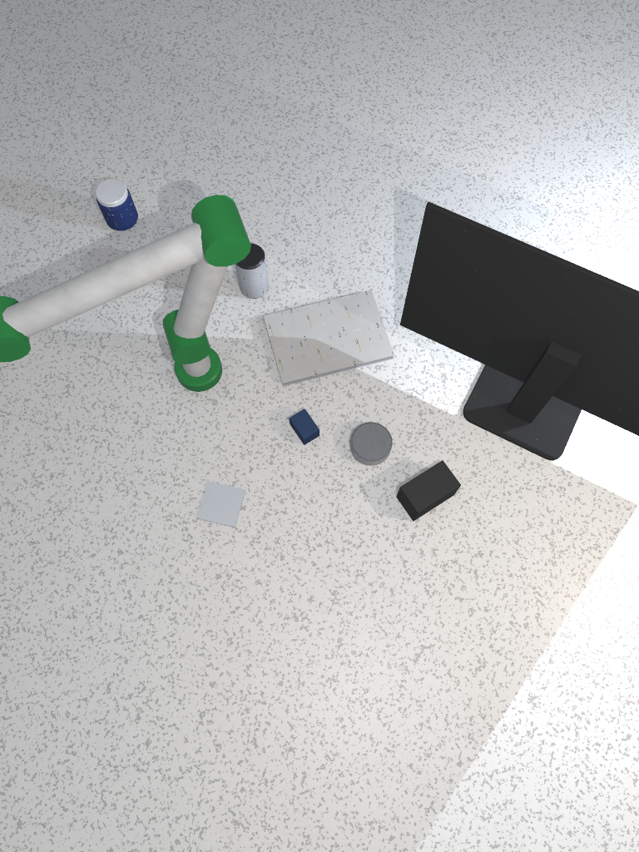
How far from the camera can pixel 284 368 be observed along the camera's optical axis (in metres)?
1.455

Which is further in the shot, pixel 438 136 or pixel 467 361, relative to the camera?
pixel 438 136

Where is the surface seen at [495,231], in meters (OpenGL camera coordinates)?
(0.266, 0.293, -1.027)

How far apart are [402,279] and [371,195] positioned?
247 millimetres

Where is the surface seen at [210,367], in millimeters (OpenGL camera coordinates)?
(-229, 124, -1435)

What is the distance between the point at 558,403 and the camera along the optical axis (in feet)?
4.697

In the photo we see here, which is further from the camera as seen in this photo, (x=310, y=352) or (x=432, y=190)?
(x=432, y=190)

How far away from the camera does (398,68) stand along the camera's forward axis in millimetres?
1787

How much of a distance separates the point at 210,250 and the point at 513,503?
0.771 metres

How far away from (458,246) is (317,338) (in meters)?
0.461

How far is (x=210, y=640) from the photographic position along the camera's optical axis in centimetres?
127.1

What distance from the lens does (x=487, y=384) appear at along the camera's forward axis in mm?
1448

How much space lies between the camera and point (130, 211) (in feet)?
5.119

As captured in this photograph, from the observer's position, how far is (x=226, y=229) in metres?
1.033

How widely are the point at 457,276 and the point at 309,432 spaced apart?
429mm

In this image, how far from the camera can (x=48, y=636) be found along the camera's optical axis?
127.4cm

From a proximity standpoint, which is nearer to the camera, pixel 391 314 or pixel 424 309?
pixel 424 309
